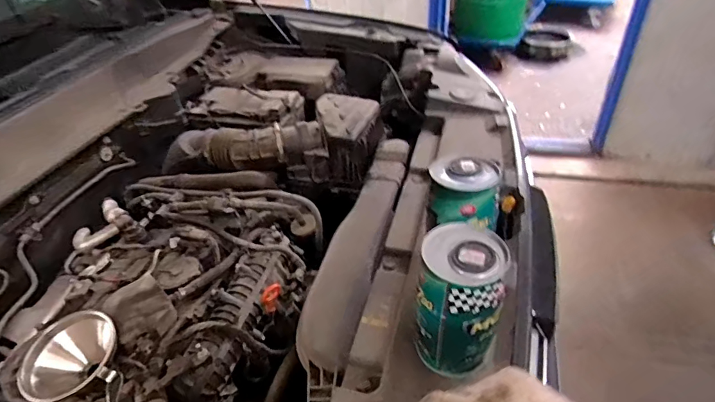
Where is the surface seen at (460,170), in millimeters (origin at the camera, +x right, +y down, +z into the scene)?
(138, -41, 593)

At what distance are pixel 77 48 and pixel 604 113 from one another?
2.421m

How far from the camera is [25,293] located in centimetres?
78.6

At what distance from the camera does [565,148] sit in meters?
2.401

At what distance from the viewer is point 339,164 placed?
3.303 ft

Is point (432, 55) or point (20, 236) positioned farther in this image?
point (432, 55)

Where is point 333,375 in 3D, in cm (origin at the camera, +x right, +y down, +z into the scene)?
(-3.3, 24.0, 60.9)

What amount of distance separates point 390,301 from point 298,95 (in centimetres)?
71.3

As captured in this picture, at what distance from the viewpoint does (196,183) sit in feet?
3.173

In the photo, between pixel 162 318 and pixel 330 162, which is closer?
pixel 162 318

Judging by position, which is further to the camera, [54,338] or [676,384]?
[676,384]

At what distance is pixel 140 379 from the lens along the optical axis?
2.090 ft

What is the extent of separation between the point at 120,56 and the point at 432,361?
0.959 m

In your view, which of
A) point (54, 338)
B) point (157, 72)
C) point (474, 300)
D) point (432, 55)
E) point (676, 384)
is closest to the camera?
point (474, 300)

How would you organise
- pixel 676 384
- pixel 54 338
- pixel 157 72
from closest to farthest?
pixel 54 338 → pixel 157 72 → pixel 676 384

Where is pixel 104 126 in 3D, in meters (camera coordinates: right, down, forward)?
(-0.551, -0.162, 0.969)

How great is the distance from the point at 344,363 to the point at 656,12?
206.2 cm

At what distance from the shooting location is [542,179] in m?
2.276

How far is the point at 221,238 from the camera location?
850 millimetres

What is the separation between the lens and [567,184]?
2.211 meters

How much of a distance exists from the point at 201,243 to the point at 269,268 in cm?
15.1

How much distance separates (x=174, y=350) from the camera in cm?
67.1

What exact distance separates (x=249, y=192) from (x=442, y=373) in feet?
1.869
